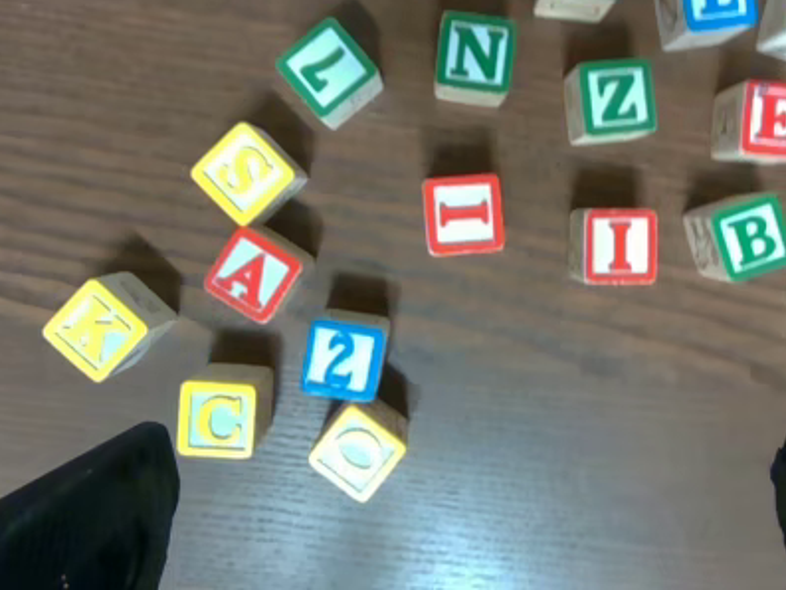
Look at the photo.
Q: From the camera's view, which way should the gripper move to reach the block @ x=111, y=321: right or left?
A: Left.
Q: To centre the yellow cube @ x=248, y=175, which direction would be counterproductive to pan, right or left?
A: Right.
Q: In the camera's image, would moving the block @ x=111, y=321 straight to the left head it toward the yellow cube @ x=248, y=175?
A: No.
